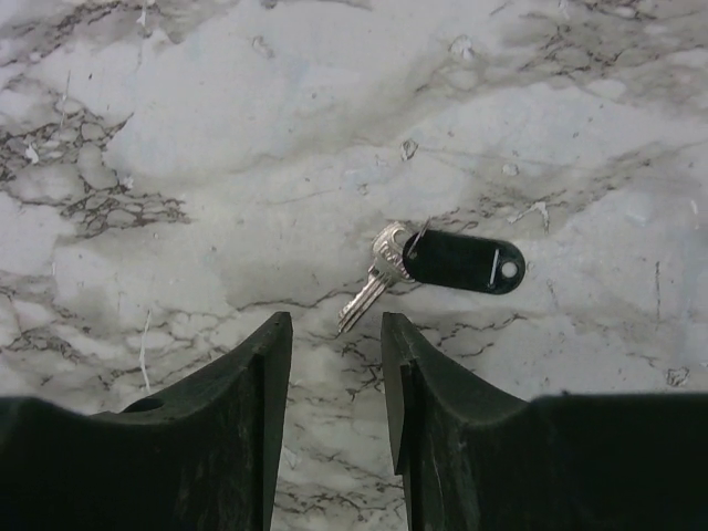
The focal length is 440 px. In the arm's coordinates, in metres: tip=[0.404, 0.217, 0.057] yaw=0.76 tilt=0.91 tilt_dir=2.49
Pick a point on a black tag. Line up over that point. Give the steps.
Black tag: at (450, 260)
Where the gripper would land: (355, 311)
Offset right in the picture ≈ 0.040 m
Offset up in the picture ≈ 0.022 m
Picture right, in the arm's axes = (cos(yaw), sin(yaw)) = (cos(0.76), sin(0.76)) = (0.725, 0.689)
Picture up, in the arm's axes = (-sin(yaw), cos(yaw)) = (-0.689, 0.725)
Move = offset right × picture right + offset up × picture up = 0.040 × (0.725, 0.689) + 0.022 × (-0.689, 0.725) = (0.014, 0.044) m
New position = tip + move = (0.404, 0.217) + (0.014, 0.044) = (0.418, 0.261) m
Distance to move = √(0.014² + 0.044²) = 0.046 m
Lined up to begin with (within 0.02 m)? 0.046 ≥ 0.02, so no
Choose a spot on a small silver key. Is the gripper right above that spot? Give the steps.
Small silver key: at (387, 270)
Where the gripper would land: (355, 311)
Offset right in the picture ≈ 0.014 m
Offset up in the picture ≈ 0.017 m
Picture right, in the arm's axes = (cos(yaw), sin(yaw)) = (cos(0.76), sin(0.76)) = (0.725, 0.689)
Picture up, in the arm's axes = (-sin(yaw), cos(yaw)) = (-0.689, 0.725)
Move = offset right × picture right + offset up × picture up = 0.014 × (0.725, 0.689) + 0.017 × (-0.689, 0.725) = (-0.002, 0.022) m
New position = tip + move = (0.404, 0.217) + (-0.002, 0.022) = (0.402, 0.239) m
Distance to move = √((-0.002)² + 0.022²) = 0.022 m
Lined up (within 0.02 m)? 0.022 ≥ 0.02, so no
